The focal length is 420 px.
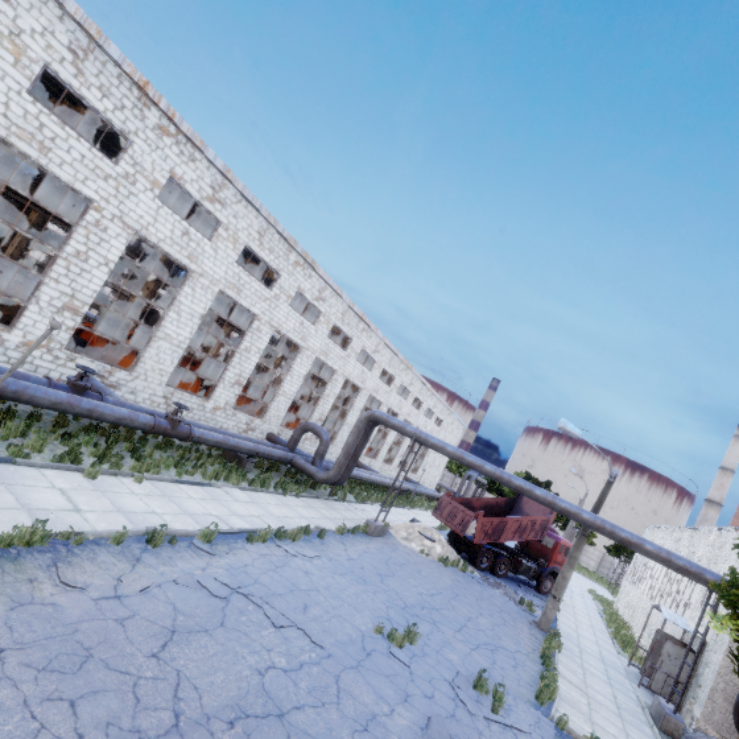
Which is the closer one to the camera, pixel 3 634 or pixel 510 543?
pixel 3 634

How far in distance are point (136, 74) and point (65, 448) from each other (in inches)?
483

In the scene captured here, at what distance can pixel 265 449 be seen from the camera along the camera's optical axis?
66.0 ft

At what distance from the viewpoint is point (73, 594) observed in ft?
21.5

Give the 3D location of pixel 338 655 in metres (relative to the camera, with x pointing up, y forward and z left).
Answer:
(-5.82, 8.44, 0.62)

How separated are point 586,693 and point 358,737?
1074 centimetres

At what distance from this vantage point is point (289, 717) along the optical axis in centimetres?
620

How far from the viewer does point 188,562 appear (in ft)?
29.9

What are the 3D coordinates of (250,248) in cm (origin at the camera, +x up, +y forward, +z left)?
(586, 2093, 581)

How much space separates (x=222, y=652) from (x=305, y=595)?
362cm

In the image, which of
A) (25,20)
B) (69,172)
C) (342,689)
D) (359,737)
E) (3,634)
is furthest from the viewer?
(69,172)

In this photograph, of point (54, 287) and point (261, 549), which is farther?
point (54, 287)

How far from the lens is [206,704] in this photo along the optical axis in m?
5.72

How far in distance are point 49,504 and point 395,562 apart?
12.3 metres

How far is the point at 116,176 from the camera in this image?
15.2 metres

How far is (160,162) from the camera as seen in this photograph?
16243mm

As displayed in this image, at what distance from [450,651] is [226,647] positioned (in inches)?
272

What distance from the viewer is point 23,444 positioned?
10.0 meters

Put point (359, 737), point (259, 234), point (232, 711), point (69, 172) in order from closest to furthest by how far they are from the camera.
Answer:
point (232, 711) → point (359, 737) → point (69, 172) → point (259, 234)

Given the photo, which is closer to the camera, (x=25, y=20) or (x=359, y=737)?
(x=359, y=737)

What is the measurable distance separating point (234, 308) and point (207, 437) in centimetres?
2971

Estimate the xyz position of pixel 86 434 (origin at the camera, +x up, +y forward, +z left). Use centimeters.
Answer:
(-198, 1282, 848)

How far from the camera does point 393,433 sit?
4262 centimetres
